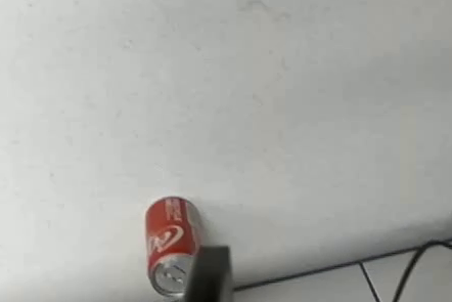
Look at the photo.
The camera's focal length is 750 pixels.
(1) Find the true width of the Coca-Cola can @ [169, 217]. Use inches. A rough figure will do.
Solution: approximately 2 inches
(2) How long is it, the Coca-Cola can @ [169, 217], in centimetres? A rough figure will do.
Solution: approximately 11 centimetres
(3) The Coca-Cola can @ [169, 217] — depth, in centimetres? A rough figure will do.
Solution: approximately 77 centimetres
